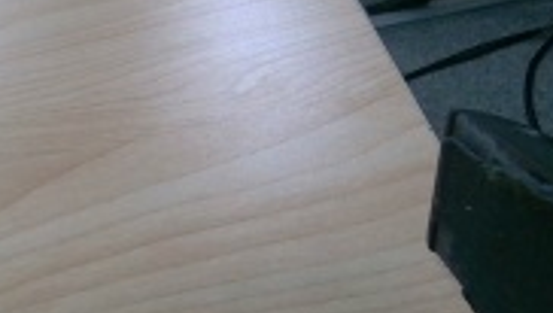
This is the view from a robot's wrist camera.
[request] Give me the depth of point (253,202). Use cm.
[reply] 18.6cm
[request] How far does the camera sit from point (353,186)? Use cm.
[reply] 18.8cm
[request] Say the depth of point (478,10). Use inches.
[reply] 57.3in
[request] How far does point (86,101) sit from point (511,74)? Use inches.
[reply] 46.8in
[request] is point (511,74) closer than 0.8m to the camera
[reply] nope
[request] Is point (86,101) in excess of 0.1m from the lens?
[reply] yep
